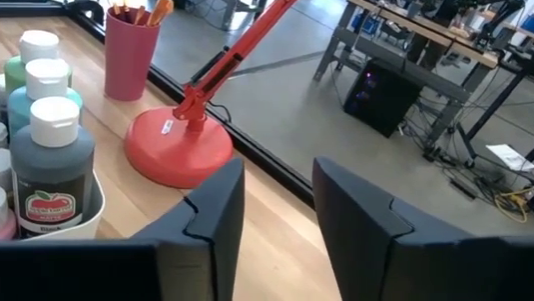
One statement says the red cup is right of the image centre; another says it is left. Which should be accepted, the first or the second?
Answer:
The second.
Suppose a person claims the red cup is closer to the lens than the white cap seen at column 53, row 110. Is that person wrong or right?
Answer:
Wrong.
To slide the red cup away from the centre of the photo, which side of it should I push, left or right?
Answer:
Right.
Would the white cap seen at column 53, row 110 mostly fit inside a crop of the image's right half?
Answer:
No.
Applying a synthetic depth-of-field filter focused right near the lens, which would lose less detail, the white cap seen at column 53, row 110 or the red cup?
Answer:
The white cap.
